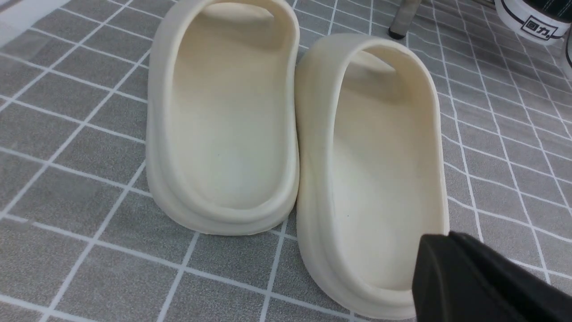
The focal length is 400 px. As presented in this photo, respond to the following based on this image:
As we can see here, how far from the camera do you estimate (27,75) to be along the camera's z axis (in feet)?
0.94

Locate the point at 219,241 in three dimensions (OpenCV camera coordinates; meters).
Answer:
(-0.040, 0.044, 0.236)

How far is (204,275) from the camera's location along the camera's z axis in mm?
219

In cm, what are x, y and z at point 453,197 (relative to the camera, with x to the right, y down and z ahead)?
(12.9, 2.5, 31.8)

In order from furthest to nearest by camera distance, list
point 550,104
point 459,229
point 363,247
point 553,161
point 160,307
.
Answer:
point 550,104 → point 553,161 → point 459,229 → point 363,247 → point 160,307

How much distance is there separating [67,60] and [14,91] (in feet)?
0.16

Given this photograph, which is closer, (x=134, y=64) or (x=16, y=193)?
(x=16, y=193)

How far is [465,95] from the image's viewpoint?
0.45 m

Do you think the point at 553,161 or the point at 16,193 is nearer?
the point at 16,193

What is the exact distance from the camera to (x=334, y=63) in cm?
27.8

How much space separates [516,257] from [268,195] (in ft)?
0.63

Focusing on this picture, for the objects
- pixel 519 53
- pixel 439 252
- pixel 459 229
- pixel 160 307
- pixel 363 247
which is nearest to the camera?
pixel 439 252

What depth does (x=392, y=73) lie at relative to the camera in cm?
33.8

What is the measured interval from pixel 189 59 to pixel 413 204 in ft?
0.64

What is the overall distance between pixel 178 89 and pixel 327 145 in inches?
4.27

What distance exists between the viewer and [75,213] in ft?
0.74

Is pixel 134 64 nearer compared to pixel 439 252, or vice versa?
pixel 439 252

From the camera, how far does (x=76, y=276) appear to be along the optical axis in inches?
7.93

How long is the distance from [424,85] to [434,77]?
7.40 inches

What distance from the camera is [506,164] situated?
373 mm

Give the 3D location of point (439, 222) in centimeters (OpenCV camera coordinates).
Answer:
(9.3, 3.5, 25.0)

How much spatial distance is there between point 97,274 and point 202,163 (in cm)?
8.2

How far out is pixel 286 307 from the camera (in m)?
0.22
